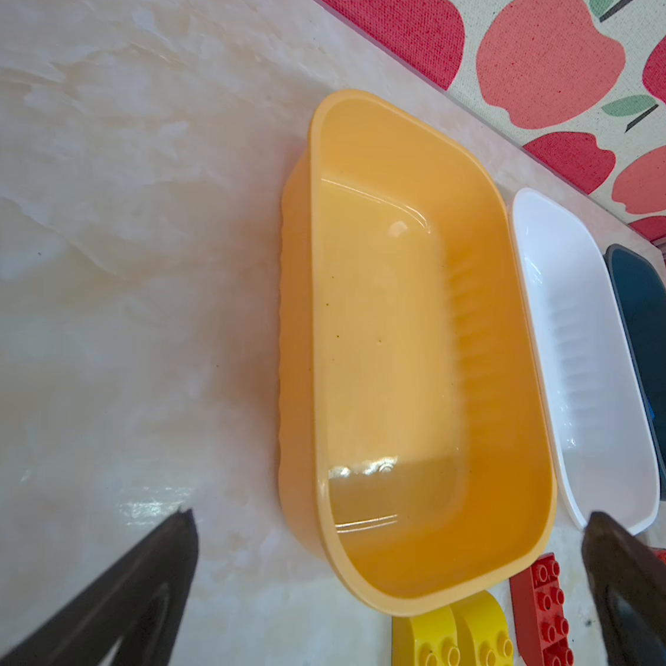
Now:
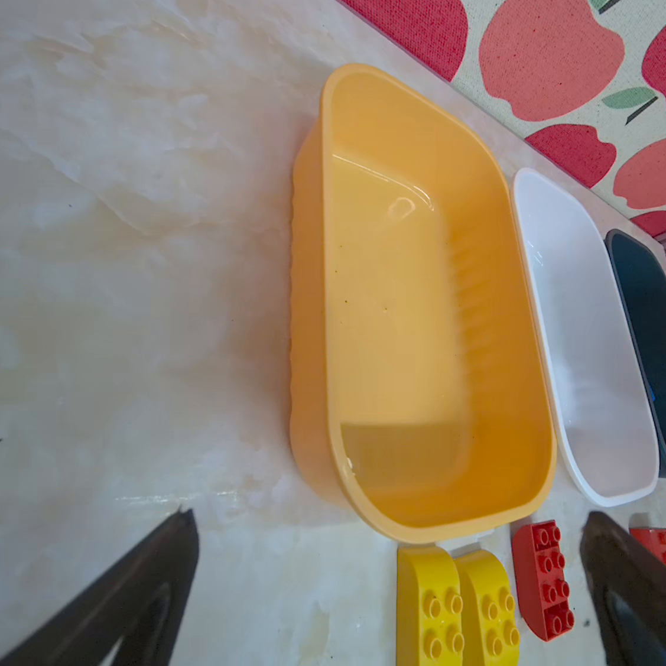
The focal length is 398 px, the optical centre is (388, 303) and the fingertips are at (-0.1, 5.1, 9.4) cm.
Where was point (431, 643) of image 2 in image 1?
out of view
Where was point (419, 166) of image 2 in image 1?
[414, 187]
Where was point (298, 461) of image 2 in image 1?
[286, 514]
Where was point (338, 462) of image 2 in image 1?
[323, 524]
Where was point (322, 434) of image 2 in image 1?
[309, 490]
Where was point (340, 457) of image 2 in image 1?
[326, 517]
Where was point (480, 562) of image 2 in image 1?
[477, 604]
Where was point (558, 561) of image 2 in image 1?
[557, 597]
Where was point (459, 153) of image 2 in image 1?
[455, 174]
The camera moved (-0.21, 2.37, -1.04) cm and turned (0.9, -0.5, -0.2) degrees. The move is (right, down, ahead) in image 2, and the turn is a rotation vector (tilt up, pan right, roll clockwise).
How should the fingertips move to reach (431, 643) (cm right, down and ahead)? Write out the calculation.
Match in image 1: out of view, so can't triangulate
Depth ≈ 20.4 cm
Right of the camera ≈ 2.2 cm
Down from the camera ≈ 16.4 cm
Offset = (right, down, depth) - fingertips = (2.2, 16.4, 20.4) - (-0.1, 5.1, 9.4) = (2.3, 11.3, 11.0) cm
Between the fingers? no
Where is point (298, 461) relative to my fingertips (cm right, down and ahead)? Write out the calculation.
Match in image 1: (286, 514)
Lens distortion: small
Corrected for the turn = (286, 514) rotated by (-0.9, 0.5, 0.2) degrees = (288, 521)
Disparity in y = 521 - 461 = 60 px
Pixels from centre = 521 - 303 = 218 px
Depth = (focal length · move down - pixels from centre · move ahead) / disparity = (398 · 2.37 - 218 · (-1.04)) / 60 = (943.26 - (-226.72)) / 60 = 1169.98 / 60 = 19.5 cm
Right of the camera ≈ -4.4 cm
Down from the camera ≈ 7.2 cm
Offset = (right, down, depth) - fingertips = (-4.4, 7.2, 19.5) - (-0.1, 5.1, 9.4) = (-4.3, 2.1, 10.1) cm
Between the fingers? no
